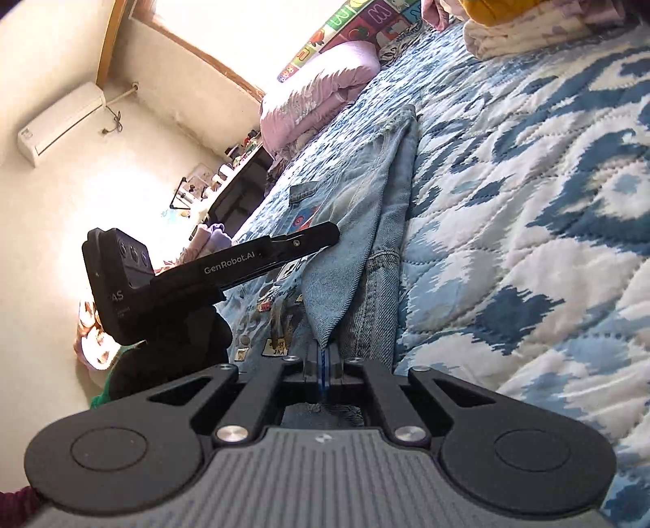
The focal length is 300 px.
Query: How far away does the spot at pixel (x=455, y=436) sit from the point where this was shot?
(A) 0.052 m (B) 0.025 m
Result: A
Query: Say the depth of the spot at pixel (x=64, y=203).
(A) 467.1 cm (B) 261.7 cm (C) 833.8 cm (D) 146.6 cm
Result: D
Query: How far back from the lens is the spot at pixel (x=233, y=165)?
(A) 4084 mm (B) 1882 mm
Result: B
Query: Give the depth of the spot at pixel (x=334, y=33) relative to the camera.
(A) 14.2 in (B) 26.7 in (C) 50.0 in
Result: C
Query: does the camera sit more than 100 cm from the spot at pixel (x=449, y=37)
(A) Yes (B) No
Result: B
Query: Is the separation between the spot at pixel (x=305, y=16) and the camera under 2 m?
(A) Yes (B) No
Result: A
